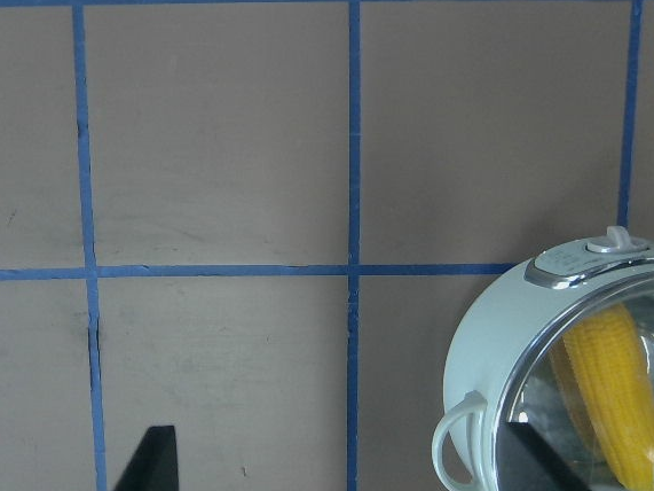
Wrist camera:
fingertips—the corn near 604,347 distance?
Answer:
31.7 centimetres
